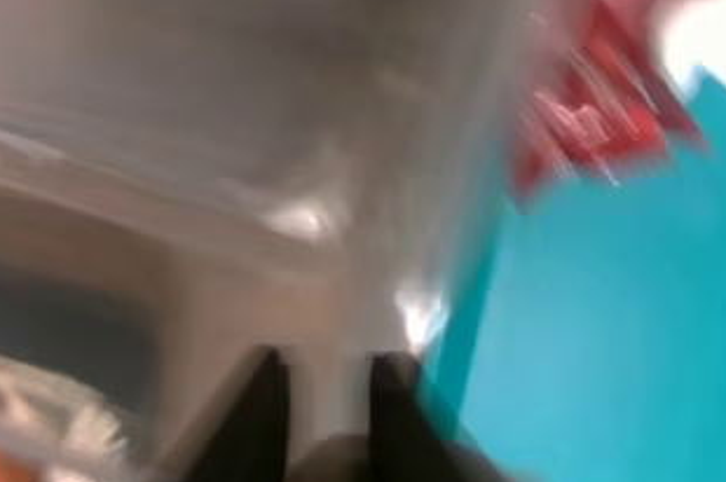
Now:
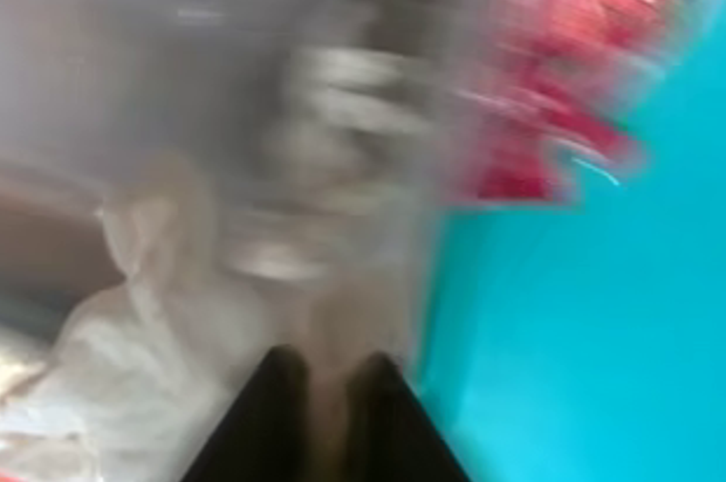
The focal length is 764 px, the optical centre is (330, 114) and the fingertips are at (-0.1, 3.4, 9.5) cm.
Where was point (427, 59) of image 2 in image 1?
[447, 0]
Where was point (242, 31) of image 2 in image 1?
out of view
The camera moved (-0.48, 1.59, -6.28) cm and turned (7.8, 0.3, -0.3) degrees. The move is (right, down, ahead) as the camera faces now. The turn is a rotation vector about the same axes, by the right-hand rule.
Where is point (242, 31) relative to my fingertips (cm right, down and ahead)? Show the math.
Match in image 1: out of view, so can't triangulate
Depth ≈ 28.8 cm
Right of the camera = (x - centre x) * depth / focal length = (242 - 330) * 28.8 / 764 = -3.3 cm
Down from the camera = (y - centre y) * depth / focal length = (31 - 114) * 28.8 / 764 = -3.1 cm
From the fingertips = (right, down, depth) - fingertips = (-3.3, -3.1, 28.8) - (-0.1, 3.4, 9.5) = (-3.2, -6.5, 19.3) cm
Between the fingers? no
